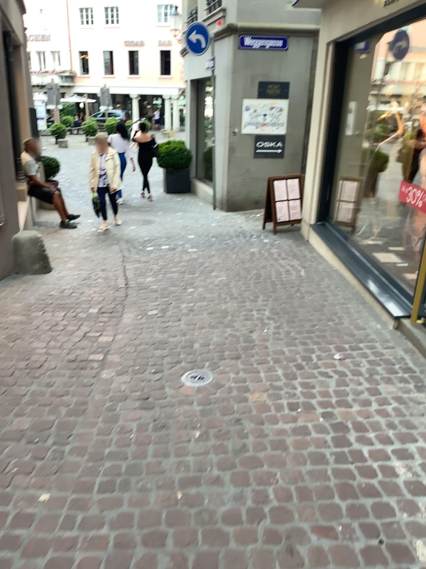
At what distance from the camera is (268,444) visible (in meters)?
2.35

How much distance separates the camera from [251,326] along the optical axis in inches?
149

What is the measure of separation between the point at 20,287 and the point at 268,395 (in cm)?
300

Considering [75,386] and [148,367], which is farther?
[148,367]

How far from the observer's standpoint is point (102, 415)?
2615 mm

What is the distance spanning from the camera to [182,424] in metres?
2.53

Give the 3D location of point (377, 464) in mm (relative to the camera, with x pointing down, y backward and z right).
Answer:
(872, -2207, 774)

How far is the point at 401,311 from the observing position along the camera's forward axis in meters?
3.69

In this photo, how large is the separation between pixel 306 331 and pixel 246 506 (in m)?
1.90

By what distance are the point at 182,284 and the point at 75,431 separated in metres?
2.51

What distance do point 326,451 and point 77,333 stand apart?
7.03 feet

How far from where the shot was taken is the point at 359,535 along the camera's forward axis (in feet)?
5.96

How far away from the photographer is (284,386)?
290cm

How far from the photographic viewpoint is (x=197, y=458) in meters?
2.26

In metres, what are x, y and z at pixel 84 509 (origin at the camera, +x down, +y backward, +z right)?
(0.95, -1.95, -0.53)

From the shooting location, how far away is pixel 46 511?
194 cm

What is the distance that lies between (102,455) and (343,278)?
11.1ft

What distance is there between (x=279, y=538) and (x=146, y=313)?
2527 millimetres

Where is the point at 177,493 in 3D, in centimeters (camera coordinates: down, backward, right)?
(93, -203, -15)
